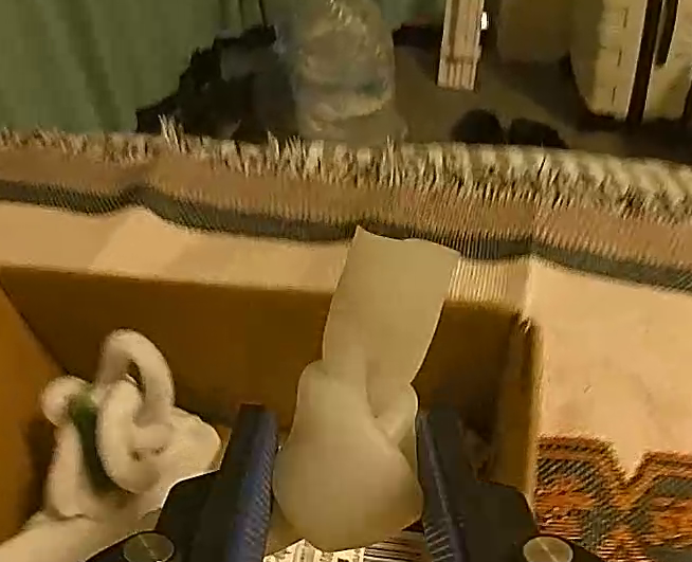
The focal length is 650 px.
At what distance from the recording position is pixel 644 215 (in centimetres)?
37.6

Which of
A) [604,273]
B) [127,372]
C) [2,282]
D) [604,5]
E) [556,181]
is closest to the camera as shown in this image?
[127,372]

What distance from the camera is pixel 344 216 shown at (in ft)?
1.29

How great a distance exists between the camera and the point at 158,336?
259 millimetres

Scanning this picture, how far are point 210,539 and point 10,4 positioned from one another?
135.9 cm

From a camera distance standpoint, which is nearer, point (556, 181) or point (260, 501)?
point (260, 501)

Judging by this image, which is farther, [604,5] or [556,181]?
[604,5]

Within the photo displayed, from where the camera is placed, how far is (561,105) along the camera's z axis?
1.67 meters

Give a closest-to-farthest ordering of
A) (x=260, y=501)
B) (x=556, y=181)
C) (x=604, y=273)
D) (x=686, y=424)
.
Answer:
(x=260, y=501) → (x=686, y=424) → (x=604, y=273) → (x=556, y=181)

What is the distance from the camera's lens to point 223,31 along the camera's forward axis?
2.01 metres

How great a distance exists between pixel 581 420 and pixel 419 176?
0.618ft

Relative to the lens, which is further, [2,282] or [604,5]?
[604,5]

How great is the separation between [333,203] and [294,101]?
1.26 m

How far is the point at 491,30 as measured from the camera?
186.8cm

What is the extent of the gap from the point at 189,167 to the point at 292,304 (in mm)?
229

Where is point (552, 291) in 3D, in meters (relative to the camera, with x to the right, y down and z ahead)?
(0.112, 0.006, 0.343)

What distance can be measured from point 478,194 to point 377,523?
30.4cm

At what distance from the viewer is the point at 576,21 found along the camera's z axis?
5.339ft

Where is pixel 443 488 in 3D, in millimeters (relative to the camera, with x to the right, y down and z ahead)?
(14, 30, 91)

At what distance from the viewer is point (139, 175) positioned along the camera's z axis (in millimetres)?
422

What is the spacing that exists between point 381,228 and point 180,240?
0.12 meters

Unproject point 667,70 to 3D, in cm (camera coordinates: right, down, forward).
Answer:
(78.6, -50.8, 139.9)

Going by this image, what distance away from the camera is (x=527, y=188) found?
0.39m
